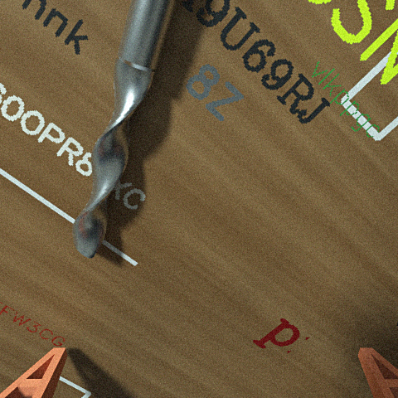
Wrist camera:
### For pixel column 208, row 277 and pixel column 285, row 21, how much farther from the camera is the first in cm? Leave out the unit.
3.4

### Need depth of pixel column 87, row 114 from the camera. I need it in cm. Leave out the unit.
10.1

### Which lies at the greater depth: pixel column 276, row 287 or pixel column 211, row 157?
pixel column 276, row 287

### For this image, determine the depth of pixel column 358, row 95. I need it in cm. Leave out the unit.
9.9

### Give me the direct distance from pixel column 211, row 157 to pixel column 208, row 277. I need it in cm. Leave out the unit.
4.2

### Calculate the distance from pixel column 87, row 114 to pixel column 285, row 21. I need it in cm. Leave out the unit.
5.6

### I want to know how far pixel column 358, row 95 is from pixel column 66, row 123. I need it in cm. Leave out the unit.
7.9

